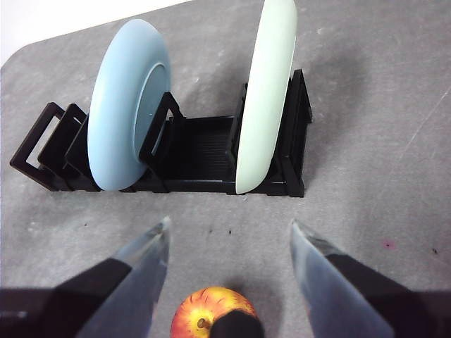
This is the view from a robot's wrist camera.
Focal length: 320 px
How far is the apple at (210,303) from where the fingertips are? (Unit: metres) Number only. 0.152
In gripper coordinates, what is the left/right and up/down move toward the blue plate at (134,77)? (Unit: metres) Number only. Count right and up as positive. (-0.091, 0.044)
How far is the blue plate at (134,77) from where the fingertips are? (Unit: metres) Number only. 0.222
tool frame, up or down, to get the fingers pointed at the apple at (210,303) down
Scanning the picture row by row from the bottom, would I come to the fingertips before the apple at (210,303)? no
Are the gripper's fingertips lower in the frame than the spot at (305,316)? no
